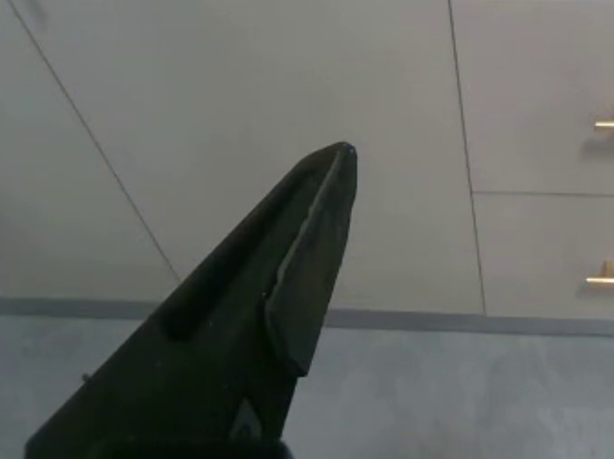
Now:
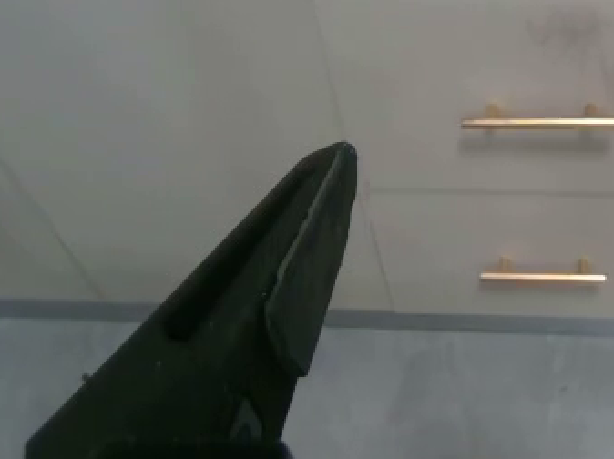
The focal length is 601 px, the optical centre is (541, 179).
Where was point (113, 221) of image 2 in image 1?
[214, 223]
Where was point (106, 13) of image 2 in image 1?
[238, 14]
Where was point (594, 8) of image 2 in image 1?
out of view
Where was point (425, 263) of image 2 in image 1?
[526, 267]
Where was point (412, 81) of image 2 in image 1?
[543, 83]
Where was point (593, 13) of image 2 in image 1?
out of view
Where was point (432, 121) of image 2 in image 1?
[557, 124]
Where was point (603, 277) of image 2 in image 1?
out of view
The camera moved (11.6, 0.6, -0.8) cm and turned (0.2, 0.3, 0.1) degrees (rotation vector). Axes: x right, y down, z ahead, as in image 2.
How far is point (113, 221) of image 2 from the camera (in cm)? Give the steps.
Match in image 1: (214, 223)
Lens distortion: small
With the camera's turn undone = (214, 223) rotated by (-0.2, -0.3, -0.1) degrees = (210, 226)
Parallax in x = 210 - 113 = 97 px
Pixels from centre = 210 - 541 = -331 px
Depth = (focal length * move right - pixels from centre * move ahead) / parallax = (601 * 11.6 - (-331) * (-0.8)) / 97 = (6971.6 - 264.8) / 97 = 6706.8 / 97 = 69.1 cm
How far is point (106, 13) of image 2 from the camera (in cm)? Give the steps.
Match in image 1: (238, 14)
Lens distortion: small
With the camera's turn undone = (238, 14) rotated by (-0.2, -0.3, -0.1) degrees = (234, 16)
Parallax in x = 234 - 106 = 128 px
Pixels from centre = 234 - 541 = -307 px
Depth = (focal length * move right - pixels from centre * move ahead) / parallax = (601 * 11.6 - (-307) * (-0.8)) / 128 = (6971.6 - 245.6) / 128 = 6726 / 128 = 52.5 cm
